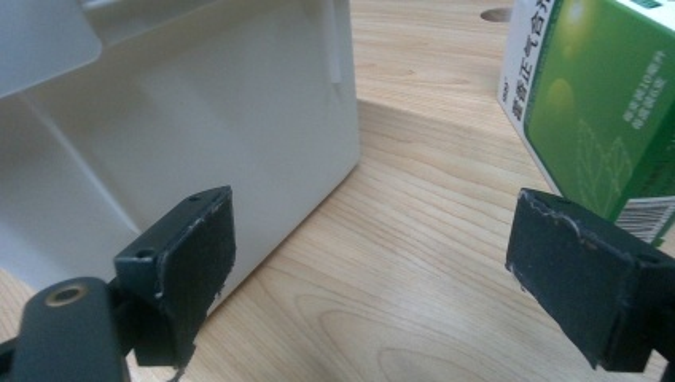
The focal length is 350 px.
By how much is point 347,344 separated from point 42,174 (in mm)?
117

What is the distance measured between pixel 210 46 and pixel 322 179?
9.6cm

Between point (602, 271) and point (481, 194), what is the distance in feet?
0.43

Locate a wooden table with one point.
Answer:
[414, 293]

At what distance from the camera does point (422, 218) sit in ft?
0.60

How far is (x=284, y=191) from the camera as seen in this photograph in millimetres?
167

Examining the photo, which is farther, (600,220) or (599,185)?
(599,185)

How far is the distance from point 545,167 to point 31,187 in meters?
0.22

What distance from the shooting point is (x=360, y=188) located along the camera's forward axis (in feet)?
0.68

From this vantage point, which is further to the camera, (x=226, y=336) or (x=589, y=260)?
(x=226, y=336)

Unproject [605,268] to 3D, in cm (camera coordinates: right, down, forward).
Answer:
(5.1, 1.5, 6.5)

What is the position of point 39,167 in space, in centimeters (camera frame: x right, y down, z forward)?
(-7.2, -0.5, 8.3)

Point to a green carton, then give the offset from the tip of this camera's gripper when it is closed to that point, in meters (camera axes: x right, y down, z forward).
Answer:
(597, 112), offset (0.098, -0.039, 0.029)

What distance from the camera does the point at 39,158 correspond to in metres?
0.08

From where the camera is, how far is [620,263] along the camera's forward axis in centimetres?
6.2

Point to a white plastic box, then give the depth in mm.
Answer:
[198,120], 115 mm

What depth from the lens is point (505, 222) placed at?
0.576 ft

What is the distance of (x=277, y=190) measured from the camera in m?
0.16

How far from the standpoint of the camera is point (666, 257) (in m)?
0.06

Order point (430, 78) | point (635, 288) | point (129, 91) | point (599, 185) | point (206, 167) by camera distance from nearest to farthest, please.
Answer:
point (635, 288)
point (129, 91)
point (206, 167)
point (599, 185)
point (430, 78)
